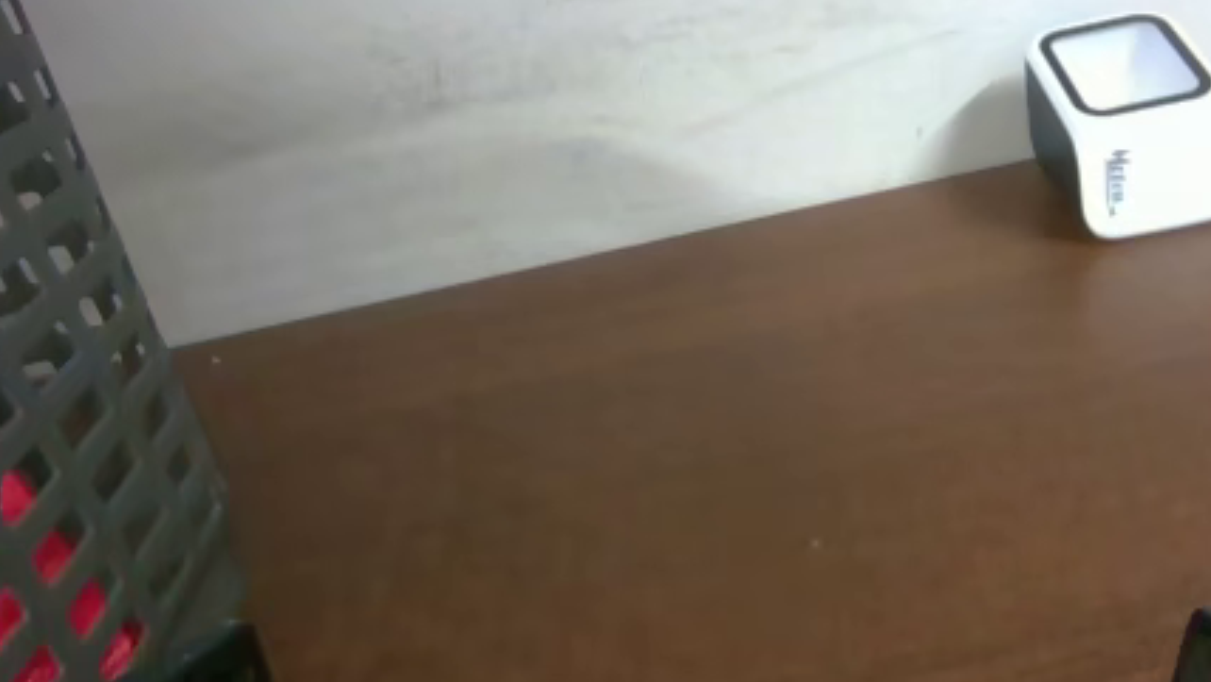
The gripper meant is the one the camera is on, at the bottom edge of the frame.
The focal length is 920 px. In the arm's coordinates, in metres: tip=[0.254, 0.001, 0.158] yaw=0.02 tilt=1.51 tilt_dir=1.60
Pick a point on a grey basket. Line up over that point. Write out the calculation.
Grey basket: at (7, 411)
Spot straight below the gripper: below the image
Error right in the image ~ -0.226 m
Error up in the image ~ 0.160 m
Image right, in the arm's axes = (cos(yaw), sin(yaw)) = (cos(0.02), sin(0.02)) = (1.000, 0.020)
Image up, in the arm's axes = (-sin(yaw), cos(yaw)) = (-0.020, 1.000)
Move = error right * image right + error up * image up = -0.226 * (1.000, 0.020) + 0.160 * (-0.020, 1.000) = (-0.229, 0.155) m
Target = tip + move = (0.254, 0.001) + (-0.229, 0.155) = (0.025, 0.156) m
Distance to move = sqrt((-0.229)**2 + 0.155**2) = 0.277 m
Lined up before the move (within 0.02 m)? 0.277 >= 0.02, so no
